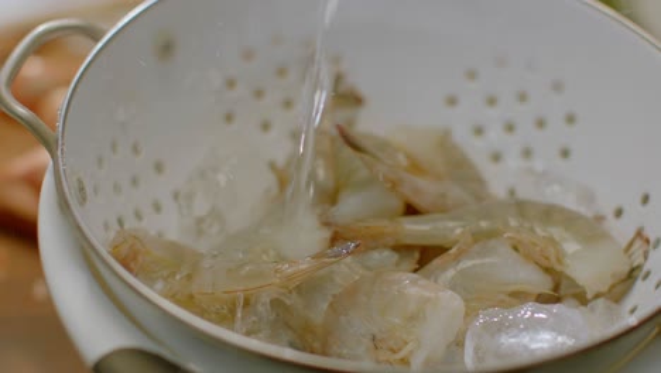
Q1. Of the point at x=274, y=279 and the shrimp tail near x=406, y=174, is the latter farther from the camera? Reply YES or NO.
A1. YES

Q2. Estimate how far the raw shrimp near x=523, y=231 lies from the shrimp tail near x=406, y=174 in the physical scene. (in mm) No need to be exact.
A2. 47

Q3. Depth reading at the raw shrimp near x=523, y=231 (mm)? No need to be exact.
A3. 415

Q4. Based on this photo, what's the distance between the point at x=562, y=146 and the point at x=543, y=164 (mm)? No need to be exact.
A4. 11

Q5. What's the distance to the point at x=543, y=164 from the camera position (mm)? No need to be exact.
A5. 470

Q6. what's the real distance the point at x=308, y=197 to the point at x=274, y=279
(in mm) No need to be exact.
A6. 88

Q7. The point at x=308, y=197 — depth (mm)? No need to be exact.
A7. 447

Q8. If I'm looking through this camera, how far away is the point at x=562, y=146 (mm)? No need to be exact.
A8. 464

